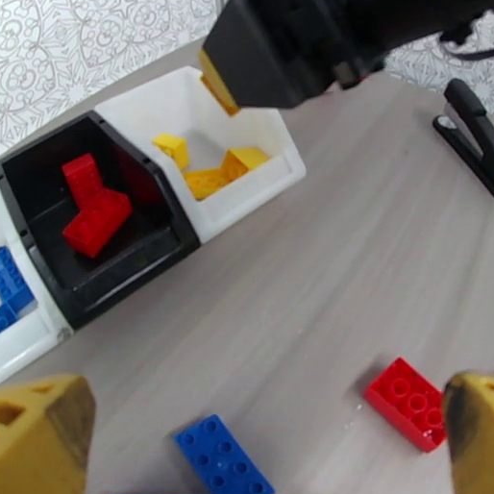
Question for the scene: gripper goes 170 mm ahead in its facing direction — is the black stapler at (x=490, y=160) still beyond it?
Yes
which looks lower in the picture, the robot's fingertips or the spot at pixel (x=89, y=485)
The spot at pixel (x=89, y=485)
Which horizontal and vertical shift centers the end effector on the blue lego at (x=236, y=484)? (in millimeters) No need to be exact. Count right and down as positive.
-16, 140
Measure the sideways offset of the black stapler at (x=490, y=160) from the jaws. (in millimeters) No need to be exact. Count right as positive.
246
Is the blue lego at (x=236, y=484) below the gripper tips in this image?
Yes
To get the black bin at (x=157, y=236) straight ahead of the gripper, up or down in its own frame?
down
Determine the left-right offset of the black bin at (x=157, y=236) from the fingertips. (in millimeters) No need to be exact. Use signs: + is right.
-78
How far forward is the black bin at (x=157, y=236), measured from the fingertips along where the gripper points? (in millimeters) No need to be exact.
192
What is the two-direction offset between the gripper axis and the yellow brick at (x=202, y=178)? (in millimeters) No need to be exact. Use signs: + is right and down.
-56, 65
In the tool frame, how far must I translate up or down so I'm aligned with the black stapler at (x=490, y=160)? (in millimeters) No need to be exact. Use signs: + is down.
41
